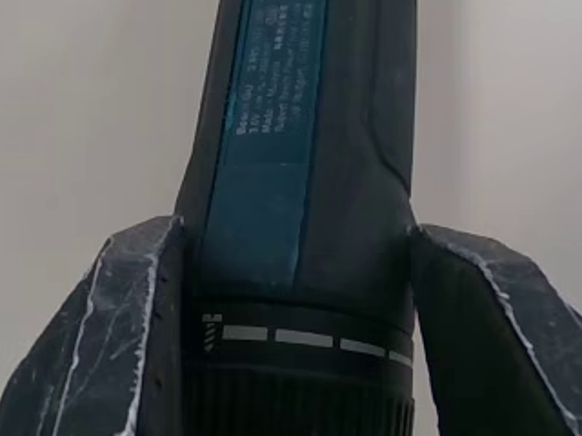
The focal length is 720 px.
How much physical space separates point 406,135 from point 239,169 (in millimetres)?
25

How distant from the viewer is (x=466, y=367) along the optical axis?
7.9 centimetres

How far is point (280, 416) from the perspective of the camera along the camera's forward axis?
0.276 feet

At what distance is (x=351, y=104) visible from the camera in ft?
0.317

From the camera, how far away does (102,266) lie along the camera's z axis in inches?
2.90

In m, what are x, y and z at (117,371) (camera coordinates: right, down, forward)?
(-0.015, 0.013, 0.063)

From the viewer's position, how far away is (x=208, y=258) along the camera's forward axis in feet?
0.293

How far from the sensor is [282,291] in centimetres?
8.7

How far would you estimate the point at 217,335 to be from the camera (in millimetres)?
86

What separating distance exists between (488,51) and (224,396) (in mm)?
108

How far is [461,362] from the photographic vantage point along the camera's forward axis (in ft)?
0.266

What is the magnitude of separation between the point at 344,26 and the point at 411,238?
3.1 centimetres

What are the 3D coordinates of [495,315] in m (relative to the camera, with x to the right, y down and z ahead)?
(0.020, 0.010, 0.073)

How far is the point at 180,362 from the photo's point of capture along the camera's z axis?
84mm

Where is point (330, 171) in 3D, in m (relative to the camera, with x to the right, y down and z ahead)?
(0.005, -0.006, 0.093)

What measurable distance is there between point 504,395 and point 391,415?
22mm
